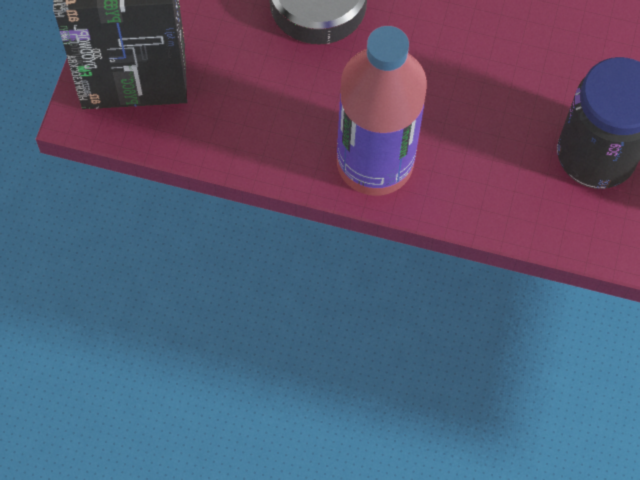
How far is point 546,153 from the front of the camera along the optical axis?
4.061ft

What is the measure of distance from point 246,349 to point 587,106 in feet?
2.688

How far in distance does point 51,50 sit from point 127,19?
93.0 cm

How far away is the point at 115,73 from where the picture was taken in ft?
3.921

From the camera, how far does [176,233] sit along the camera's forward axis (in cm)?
191.5

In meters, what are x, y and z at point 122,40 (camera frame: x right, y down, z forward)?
(-0.155, -0.156, 1.148)

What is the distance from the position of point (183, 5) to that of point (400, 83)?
29.1 centimetres

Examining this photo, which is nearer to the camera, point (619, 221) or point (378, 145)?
point (378, 145)

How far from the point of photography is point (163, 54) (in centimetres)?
117.3

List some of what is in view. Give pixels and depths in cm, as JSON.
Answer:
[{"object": "bottle", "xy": [380, 114], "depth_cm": 109.4}]

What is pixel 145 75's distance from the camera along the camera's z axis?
1202 millimetres

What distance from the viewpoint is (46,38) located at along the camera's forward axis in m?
2.026

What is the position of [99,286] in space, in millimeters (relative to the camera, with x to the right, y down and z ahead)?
(-283, 60, 1885)

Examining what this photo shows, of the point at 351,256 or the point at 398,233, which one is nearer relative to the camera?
the point at 398,233

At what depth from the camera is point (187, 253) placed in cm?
190.5

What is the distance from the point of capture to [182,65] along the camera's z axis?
1.203 m

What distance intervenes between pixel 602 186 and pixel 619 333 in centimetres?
69.1

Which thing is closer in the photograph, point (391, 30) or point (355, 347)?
point (391, 30)
